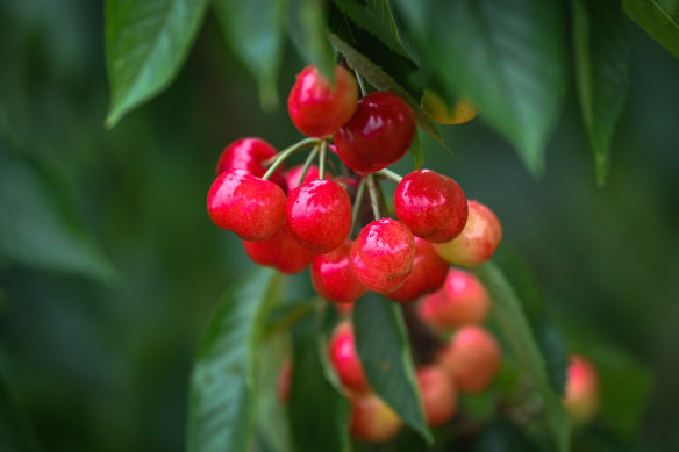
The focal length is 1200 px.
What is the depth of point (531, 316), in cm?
35.5
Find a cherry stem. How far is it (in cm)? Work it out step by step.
Position in the image: (288, 153)
Edges: (262, 177), (316, 138)
Size in the image = sqrt((316 - 262)^2 + (177 - 138)^2) = 67 px
Physical size ≈ 1.7 cm
Distance = focal length * physical size / size in the image = 1200 * 1.7 / 67 = 30.4 cm
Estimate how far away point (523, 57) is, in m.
0.244
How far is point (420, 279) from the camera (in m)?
0.314
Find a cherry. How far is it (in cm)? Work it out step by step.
Position in the image: (376, 133)
Edges: (348, 165), (405, 101)
Size in the image = sqrt((405 - 348)^2 + (165 - 101)^2) = 86 px
Physical size ≈ 2.0 cm
Distance = focal length * physical size / size in the image = 1200 * 2.0 / 86 = 27.9 cm
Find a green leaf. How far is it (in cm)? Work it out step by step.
Position in the image: (388, 358)
Edges: (365, 295), (427, 440)
Size in the image = sqrt((427 - 365)^2 + (440 - 295)^2) = 158 px
Physical size ≈ 4.6 cm
Distance = focal length * physical size / size in the image = 1200 * 4.6 / 158 = 34.9 cm
